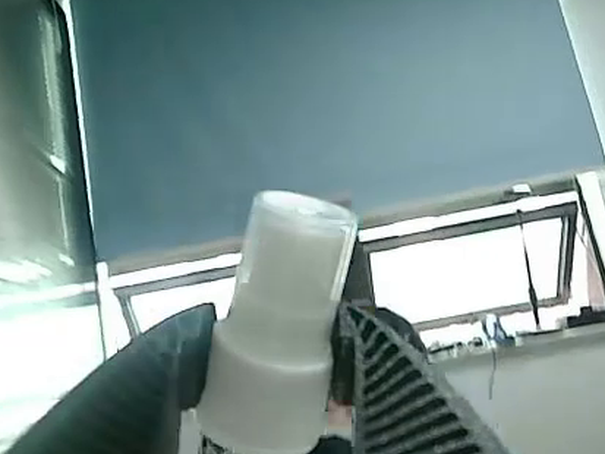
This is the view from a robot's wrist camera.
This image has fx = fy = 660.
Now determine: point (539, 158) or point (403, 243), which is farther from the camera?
Point (403, 243)
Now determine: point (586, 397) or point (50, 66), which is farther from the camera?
Point (586, 397)
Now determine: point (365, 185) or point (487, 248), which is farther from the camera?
Point (487, 248)
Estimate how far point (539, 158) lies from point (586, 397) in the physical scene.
100 cm
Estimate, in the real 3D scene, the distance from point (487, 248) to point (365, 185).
79 cm
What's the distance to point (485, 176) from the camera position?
229 cm
